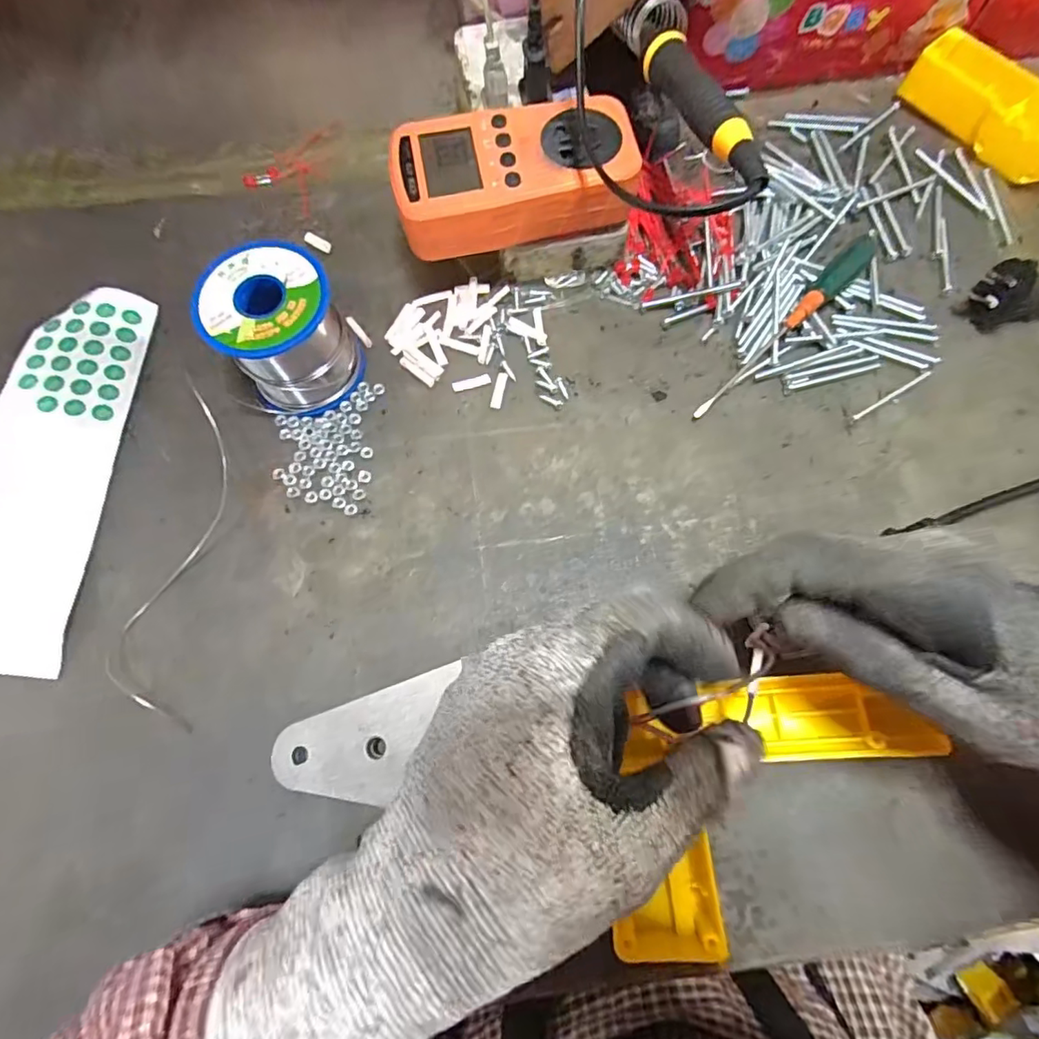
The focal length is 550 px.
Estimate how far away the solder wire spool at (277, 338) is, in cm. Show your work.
Opposite edges: (218, 257), (349, 394)
True span ≈ 10.2 cm
Span in the image = √((349 - 218)² + (394 - 257)²) = 190 px
Distance from the camera = focal length × true span / span in the image = 550 × 10.2 / 190 = 29.5 cm
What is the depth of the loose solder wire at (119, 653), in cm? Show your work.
Opposite edges: (197, 391), (145, 710)
True span ≈ 17.0 cm
Span in the image = √((197 - 145)² + (710 - 391)²) = 323 px
Distance from the camera = focal length × true span / span in the image = 550 × 17.0 / 323 = 28.9 cm
